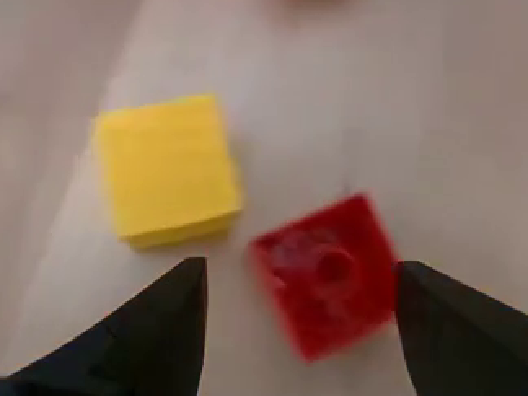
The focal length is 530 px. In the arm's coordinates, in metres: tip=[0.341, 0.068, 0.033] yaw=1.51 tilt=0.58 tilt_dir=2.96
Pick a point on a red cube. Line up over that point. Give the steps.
Red cube: pixel (328, 274)
Going straight down, the gripper lands at: (276, 288)
Gap right in the image ≈ 0.013 m
Gap up in the image ≈ 0.004 m
Image right, in the arm's axes = (cos(yaw), sin(yaw)) = (cos(1.51), sin(1.51)) = (0.061, 0.998)
Image up, in the arm's axes = (-sin(yaw), cos(yaw)) = (-0.998, 0.061)
Move = gap right · image right + gap up · image up = 0.013 · (0.061, 0.998) + 0.004 · (-0.998, 0.061) = (-0.003, 0.013) m
New position = tip + move = (0.341, 0.068) + (-0.003, 0.013) = (0.338, 0.081) m
Length of the move = √((-0.003)² + 0.013²) = 0.013 m
Lined up before moving (within 0.02 m)? 0.013 < 0.02, so yes
